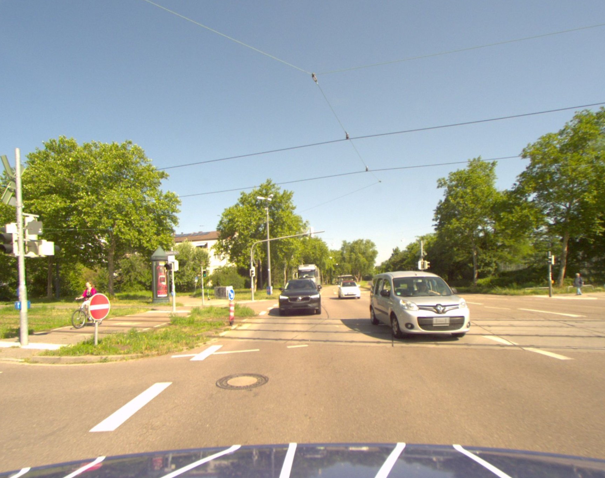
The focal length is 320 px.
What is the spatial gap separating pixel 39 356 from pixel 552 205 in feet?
134

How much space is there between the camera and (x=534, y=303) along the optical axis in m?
17.7

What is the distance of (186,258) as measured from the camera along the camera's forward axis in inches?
1989

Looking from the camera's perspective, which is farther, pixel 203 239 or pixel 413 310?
pixel 203 239

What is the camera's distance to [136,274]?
5189 cm

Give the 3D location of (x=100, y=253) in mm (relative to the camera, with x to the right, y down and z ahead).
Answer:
(-21408, 1671, 33121)

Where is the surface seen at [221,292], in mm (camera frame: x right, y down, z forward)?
(-9265, 6129, 35423)

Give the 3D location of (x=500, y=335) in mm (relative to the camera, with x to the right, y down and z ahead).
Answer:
(5340, 2640, 8579)

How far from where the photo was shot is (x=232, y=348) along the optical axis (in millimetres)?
7924

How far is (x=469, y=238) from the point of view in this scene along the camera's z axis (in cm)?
4190

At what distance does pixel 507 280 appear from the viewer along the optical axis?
36381 millimetres

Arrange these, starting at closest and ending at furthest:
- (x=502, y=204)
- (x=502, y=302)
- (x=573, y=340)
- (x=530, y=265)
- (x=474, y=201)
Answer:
(x=573, y=340) < (x=502, y=302) < (x=502, y=204) < (x=474, y=201) < (x=530, y=265)

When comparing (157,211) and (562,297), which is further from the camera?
(157,211)

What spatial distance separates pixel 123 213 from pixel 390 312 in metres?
28.8

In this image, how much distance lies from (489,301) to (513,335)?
12.1m

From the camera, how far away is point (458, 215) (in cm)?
3899

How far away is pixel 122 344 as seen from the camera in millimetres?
8011

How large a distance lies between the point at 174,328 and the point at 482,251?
40069 mm

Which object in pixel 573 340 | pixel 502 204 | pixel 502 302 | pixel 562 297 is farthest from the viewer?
pixel 502 204

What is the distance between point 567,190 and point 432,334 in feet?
86.2

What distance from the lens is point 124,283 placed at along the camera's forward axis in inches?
2068

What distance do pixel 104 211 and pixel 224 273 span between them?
38.7 m
